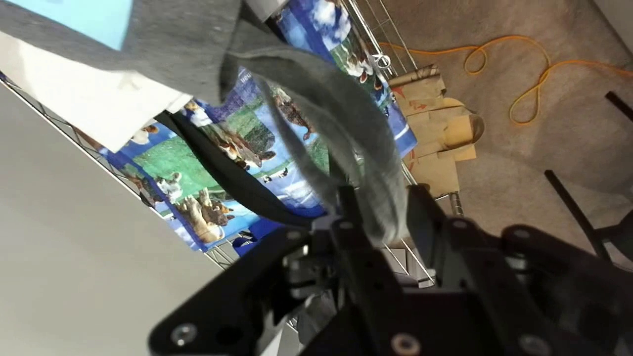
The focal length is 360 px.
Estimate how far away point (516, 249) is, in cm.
12.1
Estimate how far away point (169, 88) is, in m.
0.398
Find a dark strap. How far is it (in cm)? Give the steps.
Pixel: (240, 184)
Edge pixels: (221, 185), (237, 165)
Span in the image = sqrt((237 - 221)^2 + (185 - 165)^2) = 26 px
Physical span ≈ 3.5 cm
Depth = focal length * physical span / span in the image = 360 * 3.5 / 26 = 48.5 cm
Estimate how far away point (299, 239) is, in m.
0.124
